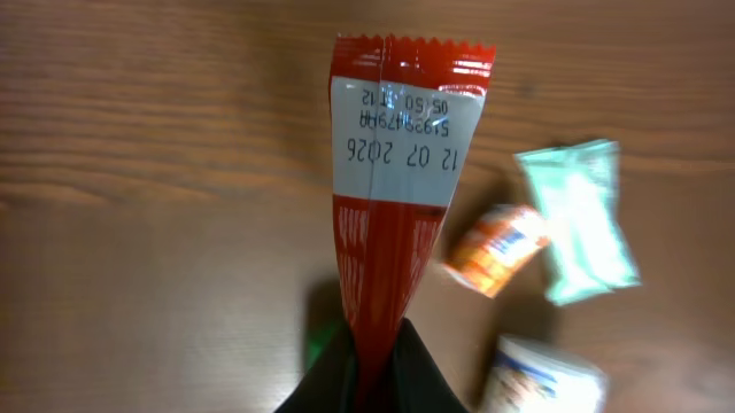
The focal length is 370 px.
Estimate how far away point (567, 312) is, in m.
0.343
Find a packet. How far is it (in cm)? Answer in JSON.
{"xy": [409, 84], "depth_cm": 7.4}
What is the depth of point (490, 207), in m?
0.325
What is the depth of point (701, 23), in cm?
37.0
